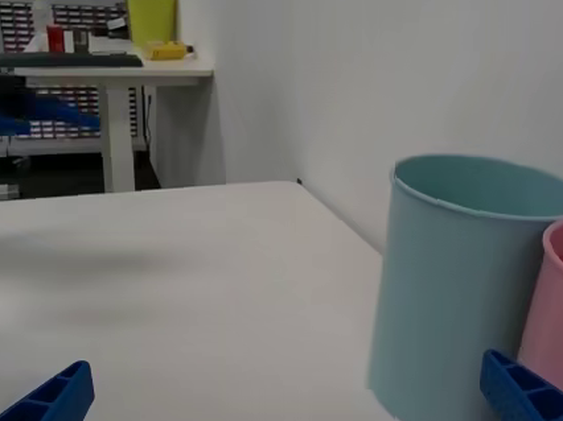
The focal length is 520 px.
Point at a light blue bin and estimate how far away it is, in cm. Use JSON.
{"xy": [461, 260], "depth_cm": 39.5}
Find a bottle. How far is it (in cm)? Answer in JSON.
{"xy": [41, 11], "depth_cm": 206.7}
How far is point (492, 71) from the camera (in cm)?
56.8
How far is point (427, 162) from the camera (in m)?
0.51
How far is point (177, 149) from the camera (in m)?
2.42
